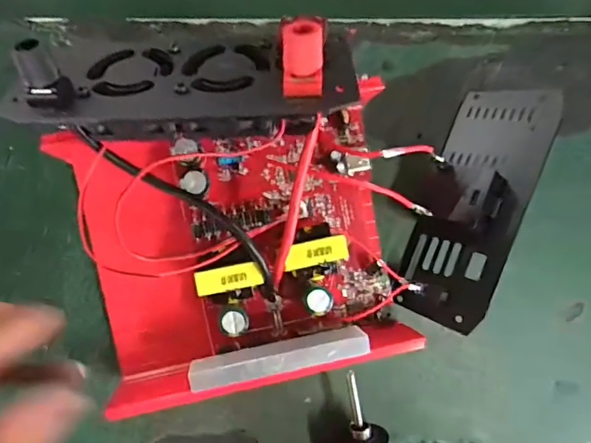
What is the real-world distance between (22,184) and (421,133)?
0.24 metres

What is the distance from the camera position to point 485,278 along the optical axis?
0.835 ft

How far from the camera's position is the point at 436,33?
0.29 metres

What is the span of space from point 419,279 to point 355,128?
0.10 metres

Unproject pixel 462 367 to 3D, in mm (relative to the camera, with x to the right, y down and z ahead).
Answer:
(206, 181, 556)

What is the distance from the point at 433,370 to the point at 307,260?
44.1cm

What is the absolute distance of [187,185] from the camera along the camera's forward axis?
22.7 centimetres

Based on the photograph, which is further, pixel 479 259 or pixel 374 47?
pixel 374 47

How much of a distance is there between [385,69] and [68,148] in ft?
0.62

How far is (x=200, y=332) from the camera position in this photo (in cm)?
24.9

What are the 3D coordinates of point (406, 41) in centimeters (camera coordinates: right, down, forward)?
(6.7, -10.8, 28.8)

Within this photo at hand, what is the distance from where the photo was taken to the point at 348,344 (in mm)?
220

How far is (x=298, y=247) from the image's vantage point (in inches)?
9.10

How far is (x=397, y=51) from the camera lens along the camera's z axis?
0.29 meters

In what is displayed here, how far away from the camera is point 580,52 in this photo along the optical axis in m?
0.30

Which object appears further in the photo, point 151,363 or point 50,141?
point 151,363

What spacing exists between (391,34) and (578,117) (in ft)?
0.43

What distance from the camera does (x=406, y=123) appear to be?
290mm

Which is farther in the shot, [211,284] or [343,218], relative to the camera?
[343,218]

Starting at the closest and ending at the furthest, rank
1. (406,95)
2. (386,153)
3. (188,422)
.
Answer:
(386,153), (188,422), (406,95)

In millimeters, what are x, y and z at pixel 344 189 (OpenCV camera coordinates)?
(28, -18, 265)

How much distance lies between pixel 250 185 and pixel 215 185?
2.0cm

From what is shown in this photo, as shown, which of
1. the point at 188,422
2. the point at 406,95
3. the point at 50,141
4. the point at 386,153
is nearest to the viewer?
the point at 50,141
